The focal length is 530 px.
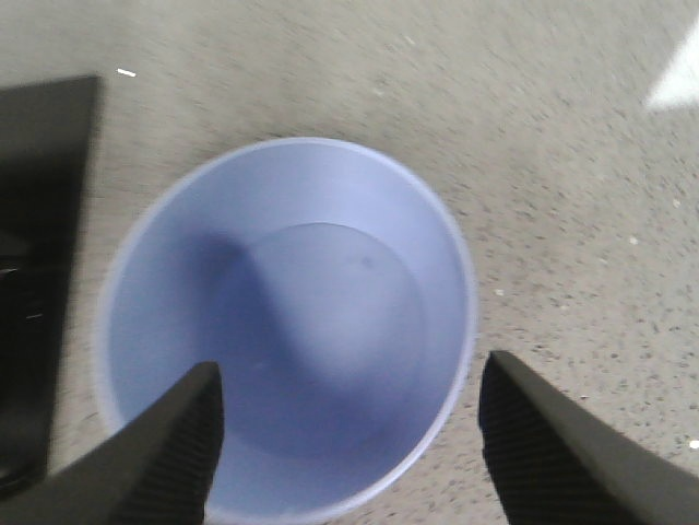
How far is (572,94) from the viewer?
29.9cm

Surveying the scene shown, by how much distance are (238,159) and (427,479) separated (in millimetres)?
168

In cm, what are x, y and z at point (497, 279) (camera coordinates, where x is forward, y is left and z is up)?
(27.0, -7.3, -1.4)

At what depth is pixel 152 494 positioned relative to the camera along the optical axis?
0.077 meters

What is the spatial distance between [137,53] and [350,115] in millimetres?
158

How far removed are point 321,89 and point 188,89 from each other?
0.087 metres

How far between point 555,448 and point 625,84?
10.82 inches

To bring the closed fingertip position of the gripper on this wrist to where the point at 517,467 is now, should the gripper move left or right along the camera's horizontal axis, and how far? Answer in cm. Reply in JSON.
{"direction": "right", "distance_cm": 2.8}

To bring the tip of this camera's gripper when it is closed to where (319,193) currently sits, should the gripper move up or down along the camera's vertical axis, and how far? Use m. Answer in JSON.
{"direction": "up", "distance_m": 0.060}

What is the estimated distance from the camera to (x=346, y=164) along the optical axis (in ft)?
0.768

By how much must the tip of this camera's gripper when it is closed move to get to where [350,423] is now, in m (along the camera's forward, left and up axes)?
(0.120, 0.002, -0.045)

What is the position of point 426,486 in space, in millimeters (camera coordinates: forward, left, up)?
(243, -33, -106)

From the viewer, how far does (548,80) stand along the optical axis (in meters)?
0.305

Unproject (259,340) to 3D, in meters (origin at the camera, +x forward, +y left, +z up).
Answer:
(0.267, 0.047, -0.045)

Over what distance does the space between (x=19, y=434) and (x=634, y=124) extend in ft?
1.180

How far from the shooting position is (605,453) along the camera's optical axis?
0.075 meters

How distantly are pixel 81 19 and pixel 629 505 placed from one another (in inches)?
17.10

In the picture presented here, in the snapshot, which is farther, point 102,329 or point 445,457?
point 445,457

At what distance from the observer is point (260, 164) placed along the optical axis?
0.244m

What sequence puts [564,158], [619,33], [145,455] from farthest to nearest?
[619,33]
[564,158]
[145,455]

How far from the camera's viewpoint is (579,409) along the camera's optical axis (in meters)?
0.088

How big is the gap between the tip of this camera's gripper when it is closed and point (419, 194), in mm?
113

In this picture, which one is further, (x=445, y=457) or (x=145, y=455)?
(x=445, y=457)

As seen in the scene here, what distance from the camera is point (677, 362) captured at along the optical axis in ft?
0.807

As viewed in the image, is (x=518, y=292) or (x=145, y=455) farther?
(x=518, y=292)

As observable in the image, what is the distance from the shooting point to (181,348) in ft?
0.833

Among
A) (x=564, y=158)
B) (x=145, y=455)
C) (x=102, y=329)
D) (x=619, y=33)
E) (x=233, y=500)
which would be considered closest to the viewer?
(x=145, y=455)
